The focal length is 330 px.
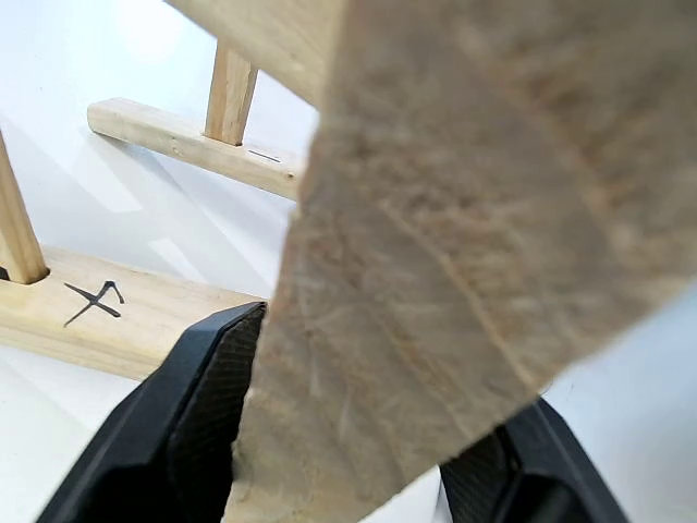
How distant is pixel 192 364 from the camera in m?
0.063

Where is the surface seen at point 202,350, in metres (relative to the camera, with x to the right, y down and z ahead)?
(-0.029, 0.013, 0.066)

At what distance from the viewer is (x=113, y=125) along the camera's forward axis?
23.0 centimetres

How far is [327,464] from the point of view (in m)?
0.065

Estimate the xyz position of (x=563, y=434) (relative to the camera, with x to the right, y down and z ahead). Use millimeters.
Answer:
(41, 28, 63)

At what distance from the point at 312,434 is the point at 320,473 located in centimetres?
1.0

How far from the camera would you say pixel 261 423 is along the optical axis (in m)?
0.065

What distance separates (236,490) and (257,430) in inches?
0.91

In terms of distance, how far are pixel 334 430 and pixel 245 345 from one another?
2.9cm

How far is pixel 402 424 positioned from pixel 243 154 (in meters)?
0.214

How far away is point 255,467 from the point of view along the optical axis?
7.0 cm

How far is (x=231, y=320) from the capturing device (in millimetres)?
75

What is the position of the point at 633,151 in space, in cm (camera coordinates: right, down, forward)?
(4.1, -1.9, 4.7)

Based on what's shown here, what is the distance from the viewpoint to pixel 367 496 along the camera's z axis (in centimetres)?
6.6

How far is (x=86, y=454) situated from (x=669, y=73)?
10.9 cm

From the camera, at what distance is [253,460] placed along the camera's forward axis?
0.068 metres

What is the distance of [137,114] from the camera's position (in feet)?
0.759
